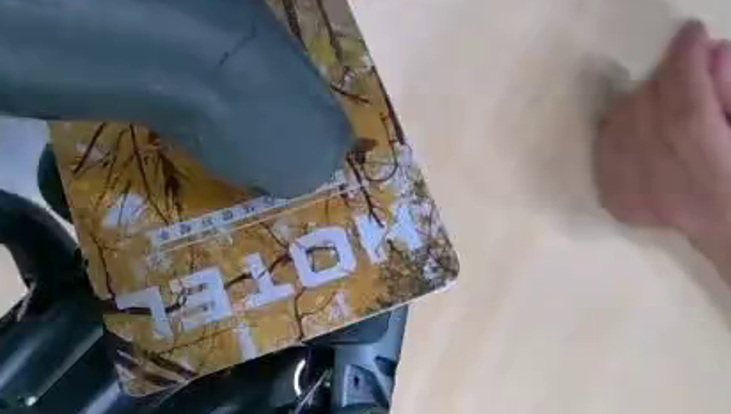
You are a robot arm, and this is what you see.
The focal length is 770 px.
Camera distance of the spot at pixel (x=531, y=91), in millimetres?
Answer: Around 327 mm.
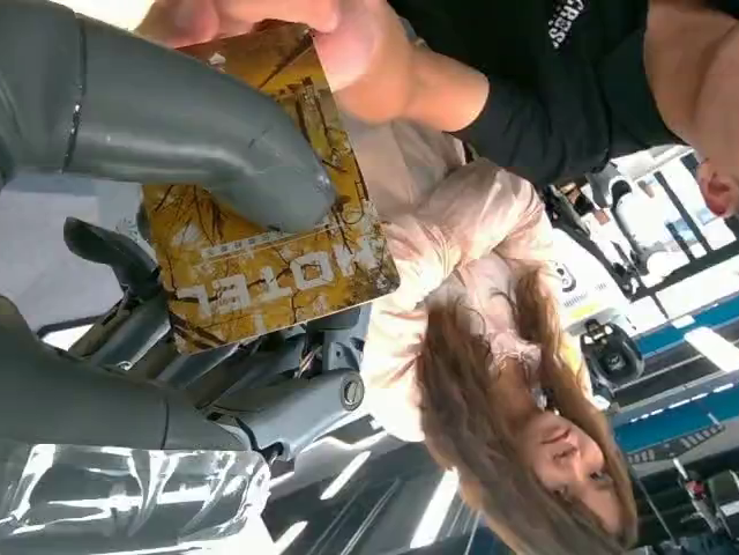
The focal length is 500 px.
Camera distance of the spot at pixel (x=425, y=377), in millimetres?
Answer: Around 732 mm.
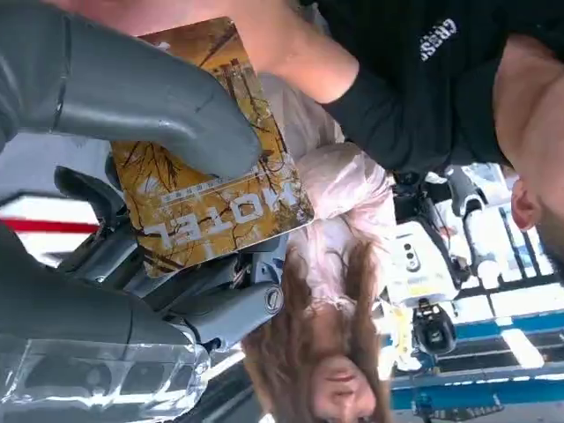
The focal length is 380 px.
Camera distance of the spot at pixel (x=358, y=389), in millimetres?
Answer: Around 633 mm.
